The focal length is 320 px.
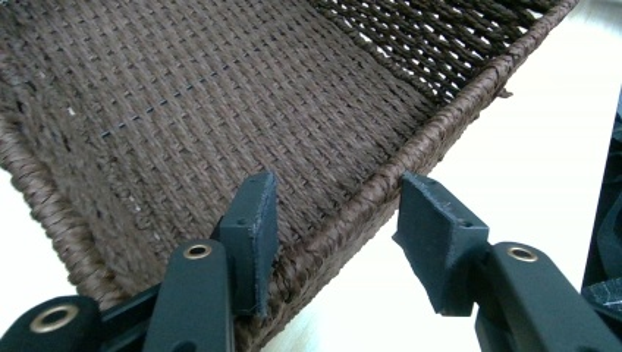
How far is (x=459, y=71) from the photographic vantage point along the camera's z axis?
255mm

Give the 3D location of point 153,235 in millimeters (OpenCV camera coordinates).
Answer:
(-100, 37, 200)

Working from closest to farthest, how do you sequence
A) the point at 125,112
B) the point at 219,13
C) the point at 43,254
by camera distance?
the point at 43,254
the point at 125,112
the point at 219,13

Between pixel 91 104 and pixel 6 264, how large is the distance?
0.408ft

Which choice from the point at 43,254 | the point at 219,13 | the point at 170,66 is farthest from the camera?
the point at 219,13

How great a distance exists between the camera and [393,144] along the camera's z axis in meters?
0.253

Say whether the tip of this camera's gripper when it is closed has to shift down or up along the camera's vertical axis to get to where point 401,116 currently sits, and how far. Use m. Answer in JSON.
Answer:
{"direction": "up", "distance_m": 0.058}

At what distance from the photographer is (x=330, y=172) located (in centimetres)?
23.6

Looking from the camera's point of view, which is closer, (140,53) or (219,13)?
(140,53)

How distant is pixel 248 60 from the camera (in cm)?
28.9

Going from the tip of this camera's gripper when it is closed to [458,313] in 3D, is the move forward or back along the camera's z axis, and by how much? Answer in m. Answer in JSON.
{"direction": "back", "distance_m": 0.036}

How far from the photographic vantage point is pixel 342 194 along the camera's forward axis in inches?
8.99

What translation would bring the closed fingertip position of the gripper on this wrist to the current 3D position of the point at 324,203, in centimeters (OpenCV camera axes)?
(0.0, 1.1, 11.0)

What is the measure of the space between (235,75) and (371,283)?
0.203 m

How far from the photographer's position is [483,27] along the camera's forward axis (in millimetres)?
236

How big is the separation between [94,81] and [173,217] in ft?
0.488

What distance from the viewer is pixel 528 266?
6.3 centimetres

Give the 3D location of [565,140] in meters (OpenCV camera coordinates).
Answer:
(0.228, -0.033, 0.283)

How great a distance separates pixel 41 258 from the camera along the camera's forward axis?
0.650 ft

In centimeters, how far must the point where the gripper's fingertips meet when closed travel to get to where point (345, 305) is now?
11.8

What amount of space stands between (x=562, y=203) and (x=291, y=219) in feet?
0.715

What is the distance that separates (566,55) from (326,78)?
0.270 meters

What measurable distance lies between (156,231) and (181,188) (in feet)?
0.107

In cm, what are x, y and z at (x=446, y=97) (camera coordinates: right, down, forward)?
(11.4, -6.7, 26.8)

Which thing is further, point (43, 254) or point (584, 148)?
point (584, 148)

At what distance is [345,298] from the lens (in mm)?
206
